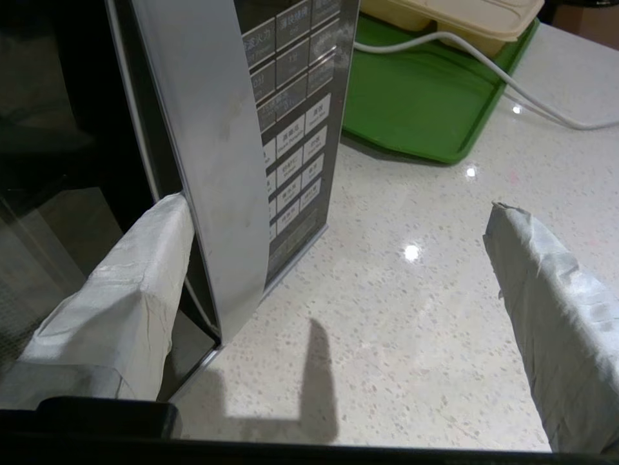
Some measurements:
[request] Is distance camera to the spot at (x=276, y=115) smaller than 0.3 meters? Reply YES or NO.
[reply] YES.
[request] What's the distance from my viewpoint to the spot at (x=322, y=285)?
[reply] Roughly 0.317 meters.
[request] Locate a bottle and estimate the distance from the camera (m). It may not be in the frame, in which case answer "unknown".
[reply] unknown
[request] Find the keypad and give the pixel. It may not be in the frame, in which case answer "unknown".
[reply] (x=292, y=129)
[request] What's the depth of the cream tray in this frame? It may not be in the frame, in which case answer "unknown".
[reply] Roughly 0.491 meters.
[request] Find the green tray. Give the pixel, then the depth in m. It may not be in the frame, in which case answer "unknown".
[reply] (x=408, y=110), 0.440 meters
